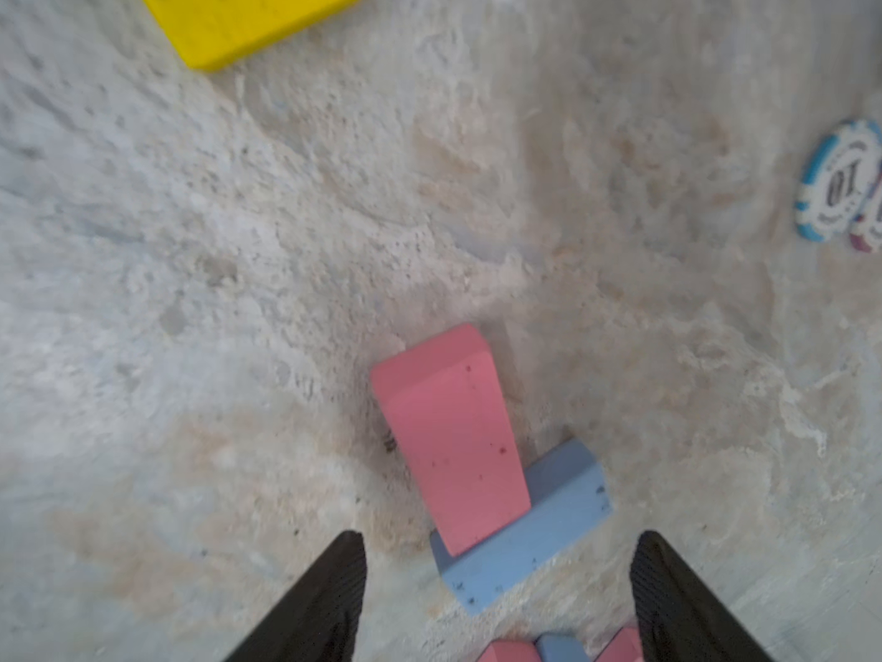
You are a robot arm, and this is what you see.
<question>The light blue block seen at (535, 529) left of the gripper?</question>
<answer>No.</answer>
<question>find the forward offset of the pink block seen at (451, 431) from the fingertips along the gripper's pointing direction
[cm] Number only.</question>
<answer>1.9</answer>
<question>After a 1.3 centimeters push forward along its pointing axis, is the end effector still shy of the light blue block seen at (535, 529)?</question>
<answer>Yes.</answer>
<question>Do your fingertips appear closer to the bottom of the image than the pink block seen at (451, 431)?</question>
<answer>Yes.</answer>
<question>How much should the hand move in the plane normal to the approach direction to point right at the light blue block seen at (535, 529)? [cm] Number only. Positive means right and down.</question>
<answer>1.2, 3.1</answer>
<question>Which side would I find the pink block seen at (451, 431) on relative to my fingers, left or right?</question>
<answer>left</answer>
